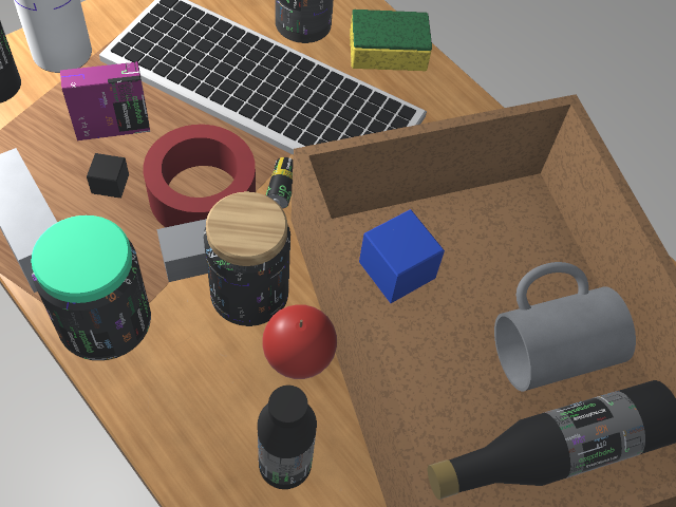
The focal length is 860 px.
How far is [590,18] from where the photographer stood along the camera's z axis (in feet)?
8.056

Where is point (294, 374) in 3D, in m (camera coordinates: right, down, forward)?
(-0.040, 0.110, 0.781)

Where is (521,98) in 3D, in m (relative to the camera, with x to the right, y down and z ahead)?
(0.489, -0.413, 2.272)

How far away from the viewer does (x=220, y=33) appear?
1.021 m

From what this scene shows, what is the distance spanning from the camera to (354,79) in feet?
3.286

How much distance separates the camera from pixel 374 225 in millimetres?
910

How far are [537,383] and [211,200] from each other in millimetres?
361

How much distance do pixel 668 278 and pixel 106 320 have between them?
499mm

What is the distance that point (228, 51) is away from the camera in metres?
1.011

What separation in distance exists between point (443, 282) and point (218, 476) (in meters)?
0.295

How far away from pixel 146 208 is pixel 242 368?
209 mm

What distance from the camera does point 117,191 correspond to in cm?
89.9

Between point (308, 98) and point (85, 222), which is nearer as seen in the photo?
point (85, 222)

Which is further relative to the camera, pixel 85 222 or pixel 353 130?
pixel 353 130

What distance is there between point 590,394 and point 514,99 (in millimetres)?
1561

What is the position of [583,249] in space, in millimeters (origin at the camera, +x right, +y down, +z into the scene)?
(262, -4, 905)

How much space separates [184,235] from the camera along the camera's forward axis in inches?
33.28

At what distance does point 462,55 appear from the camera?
7.677 ft

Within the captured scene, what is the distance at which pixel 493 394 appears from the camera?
81.7 centimetres

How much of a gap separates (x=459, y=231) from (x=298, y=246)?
173 millimetres
